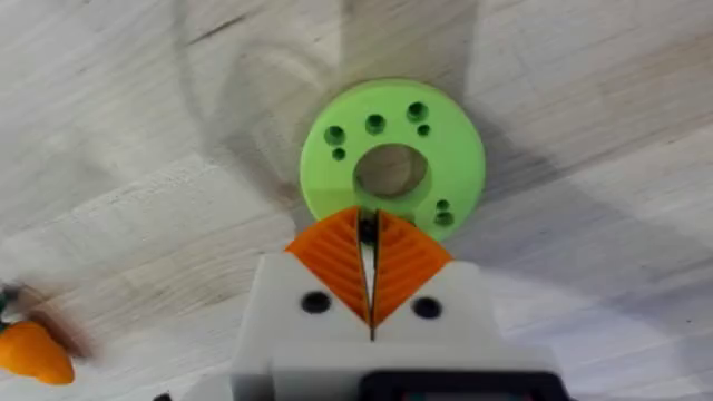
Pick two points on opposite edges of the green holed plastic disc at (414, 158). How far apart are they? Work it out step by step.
Actual size ≈ 8.2 cm
Edges: (307, 140), (484, 170)
Apparent size = √((484 − 307)² + (170 − 140)²) = 180 px
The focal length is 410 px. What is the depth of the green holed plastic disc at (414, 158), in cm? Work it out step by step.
Distance = focal length × actual size ÷ apparent size = 410 × 8.2 ÷ 180 = 18.7 cm
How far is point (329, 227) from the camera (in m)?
0.182
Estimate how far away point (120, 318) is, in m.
0.266
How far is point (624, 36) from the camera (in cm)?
17.9
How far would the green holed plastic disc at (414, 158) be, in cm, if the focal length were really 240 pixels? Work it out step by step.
Distance = focal length × actual size ÷ apparent size = 240 × 8.2 ÷ 180 = 10.9 cm
